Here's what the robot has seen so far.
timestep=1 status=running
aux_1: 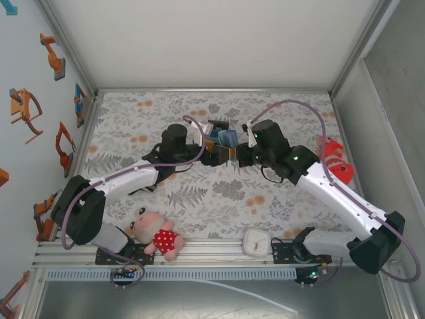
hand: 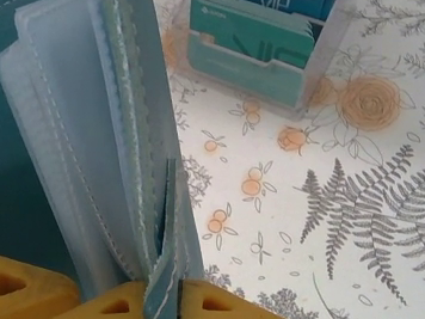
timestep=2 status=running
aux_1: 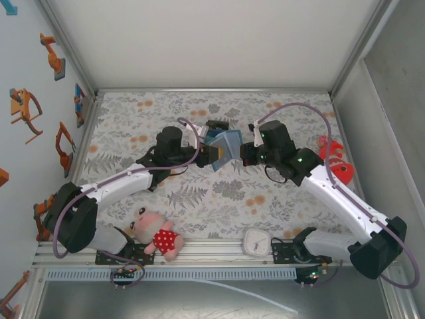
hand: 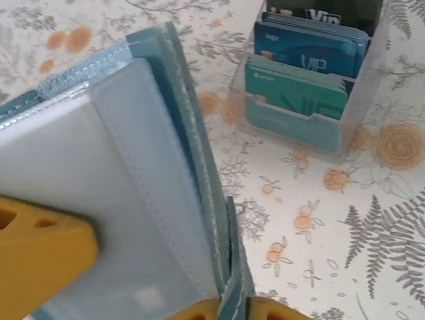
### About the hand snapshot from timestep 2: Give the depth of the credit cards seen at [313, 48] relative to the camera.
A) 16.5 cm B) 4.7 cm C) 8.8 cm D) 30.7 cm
D

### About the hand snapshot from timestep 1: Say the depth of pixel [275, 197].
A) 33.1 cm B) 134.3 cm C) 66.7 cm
A

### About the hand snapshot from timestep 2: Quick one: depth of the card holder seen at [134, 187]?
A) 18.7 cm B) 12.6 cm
B

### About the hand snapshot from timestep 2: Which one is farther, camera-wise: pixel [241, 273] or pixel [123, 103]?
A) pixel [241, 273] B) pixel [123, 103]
B

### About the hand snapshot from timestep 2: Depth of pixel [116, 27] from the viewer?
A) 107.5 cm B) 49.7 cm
B

